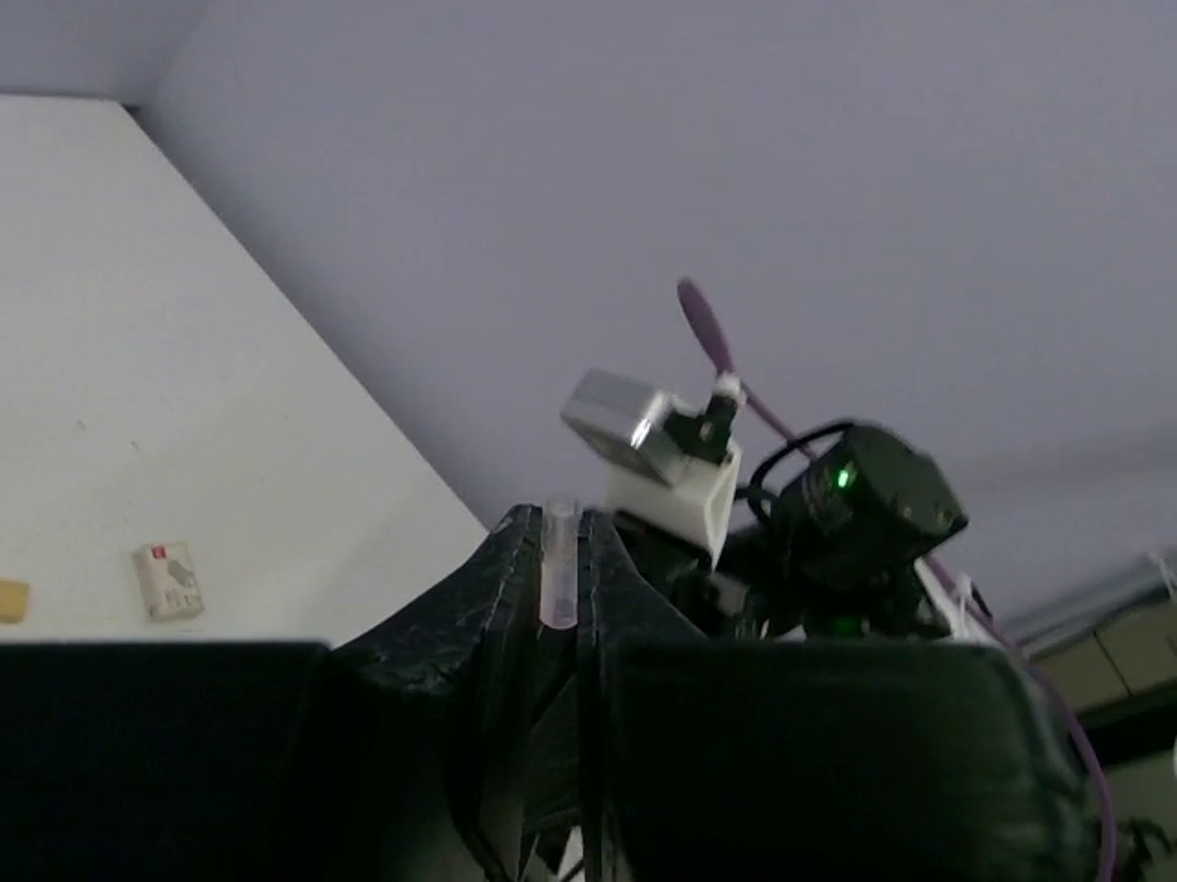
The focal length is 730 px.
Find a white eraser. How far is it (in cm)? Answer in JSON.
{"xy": [171, 579], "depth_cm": 49.6}
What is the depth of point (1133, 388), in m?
0.638
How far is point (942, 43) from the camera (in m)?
0.576
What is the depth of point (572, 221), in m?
0.713
